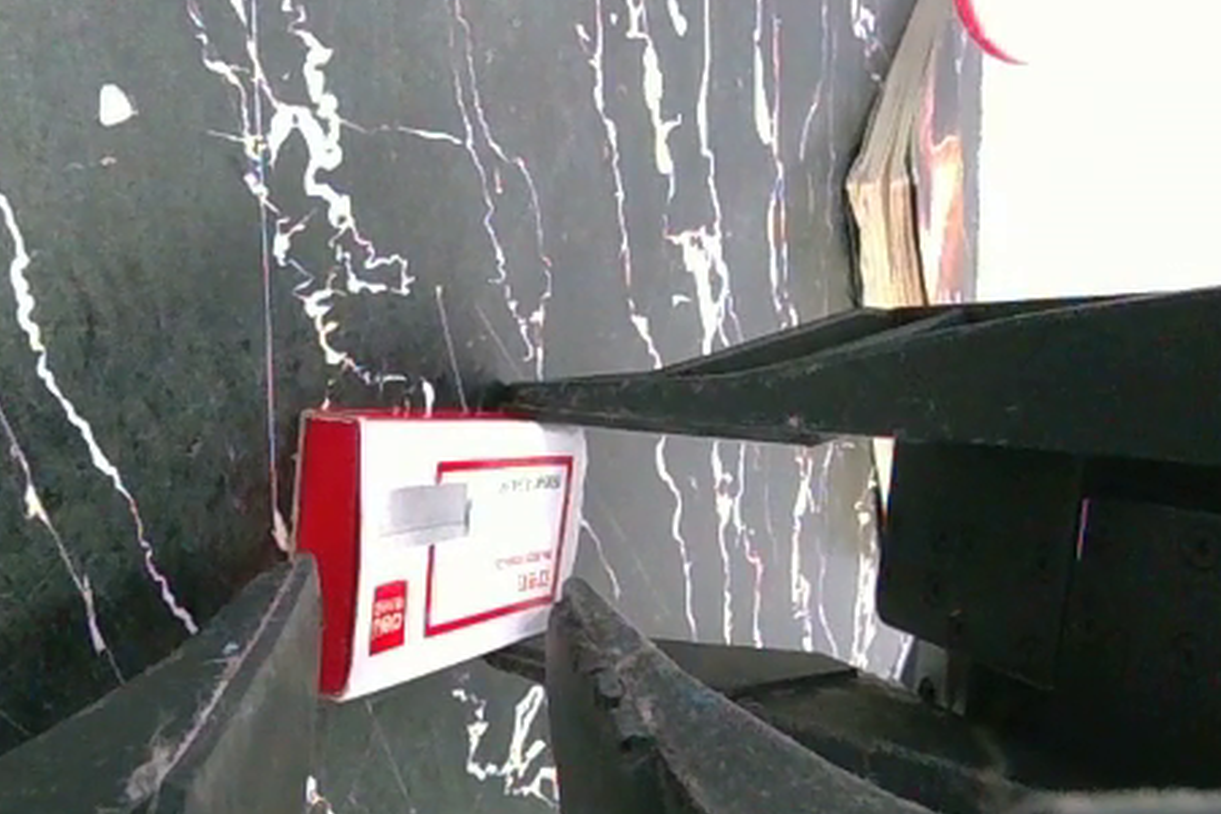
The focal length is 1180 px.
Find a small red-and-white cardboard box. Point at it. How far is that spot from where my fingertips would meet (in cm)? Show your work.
Where the fingertips would meet: pixel (423, 591), depth: about 14.9 cm
Small red-and-white cardboard box: pixel (435, 495), depth: about 17.6 cm
Ahead = object depth - fingertip depth = 17.6 - 14.9 = 2.7 cm
Right of the fingertips: about 0.1 cm
Down from the fingertips: about -1.1 cm
Distance = sqrt(ahead^2 + right^2 + down^2) = sqrt(2.7^2 + 0.1^2 + (-1.1)^2) = 2.9 cm
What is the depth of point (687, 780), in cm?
8.1
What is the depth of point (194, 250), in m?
0.142
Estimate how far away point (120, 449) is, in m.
0.136
